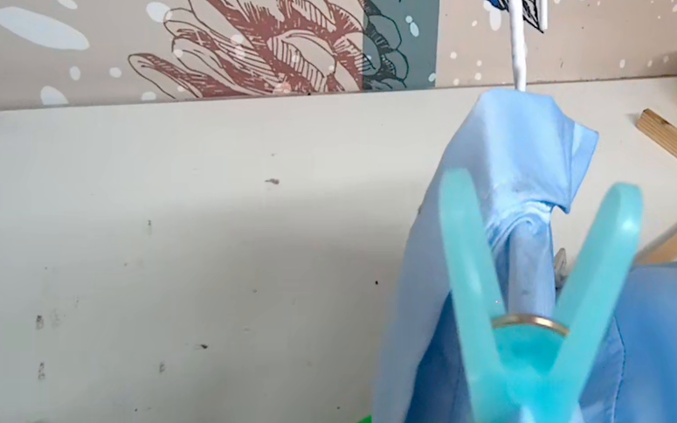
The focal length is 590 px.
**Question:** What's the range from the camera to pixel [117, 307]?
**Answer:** Somewhere near 446 millimeters.

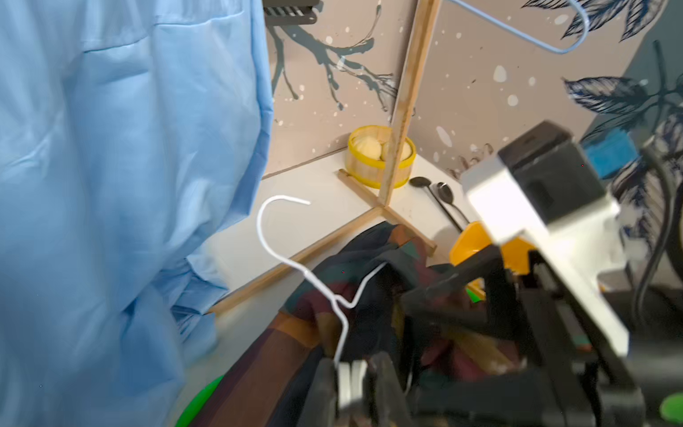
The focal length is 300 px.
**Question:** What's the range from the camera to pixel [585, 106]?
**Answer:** Somewhere near 556 millimeters.

